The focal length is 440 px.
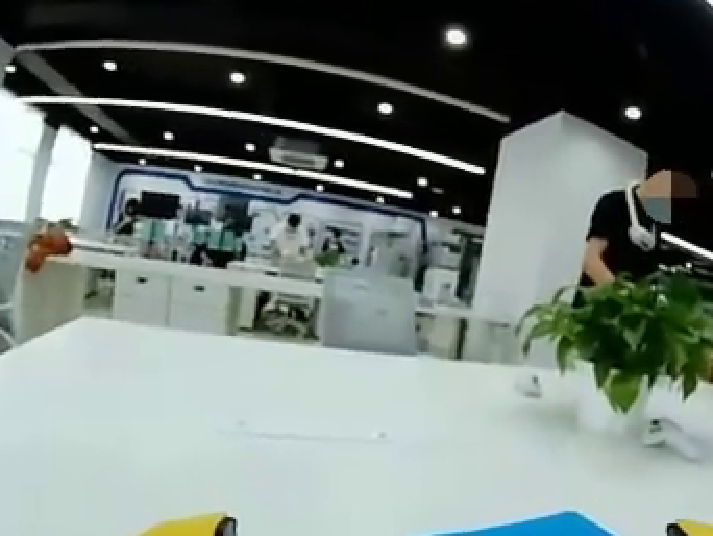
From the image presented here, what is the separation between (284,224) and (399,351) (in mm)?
3702

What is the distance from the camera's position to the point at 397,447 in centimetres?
56.2

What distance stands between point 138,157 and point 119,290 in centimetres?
399.8

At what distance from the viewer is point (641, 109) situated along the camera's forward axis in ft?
8.84

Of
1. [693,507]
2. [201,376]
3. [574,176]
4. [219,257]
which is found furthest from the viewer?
[219,257]

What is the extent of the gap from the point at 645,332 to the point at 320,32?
3098 millimetres

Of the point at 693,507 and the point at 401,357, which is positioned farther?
the point at 401,357

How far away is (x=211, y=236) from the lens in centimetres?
499.8

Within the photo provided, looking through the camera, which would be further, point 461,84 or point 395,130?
point 395,130

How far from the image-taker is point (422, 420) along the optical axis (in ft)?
2.25

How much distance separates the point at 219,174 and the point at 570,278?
4404 millimetres

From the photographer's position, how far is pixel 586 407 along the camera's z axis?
0.74m

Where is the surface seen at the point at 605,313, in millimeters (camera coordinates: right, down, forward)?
(427, 75, 671)

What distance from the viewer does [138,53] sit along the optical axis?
3.41 m

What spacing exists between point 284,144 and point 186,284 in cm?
324.8

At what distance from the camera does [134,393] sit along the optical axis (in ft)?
1.93

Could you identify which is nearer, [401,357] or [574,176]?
[401,357]

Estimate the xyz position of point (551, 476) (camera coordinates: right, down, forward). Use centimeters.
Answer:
(25.0, 27.7, 49.4)

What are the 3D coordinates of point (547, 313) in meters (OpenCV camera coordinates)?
(0.361, 0.085, 0.777)

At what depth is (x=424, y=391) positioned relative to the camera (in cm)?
86.4

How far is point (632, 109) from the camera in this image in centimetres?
273.8

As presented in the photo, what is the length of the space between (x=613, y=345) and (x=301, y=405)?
0.53 meters

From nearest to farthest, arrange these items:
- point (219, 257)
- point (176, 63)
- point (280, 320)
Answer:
point (176, 63)
point (280, 320)
point (219, 257)
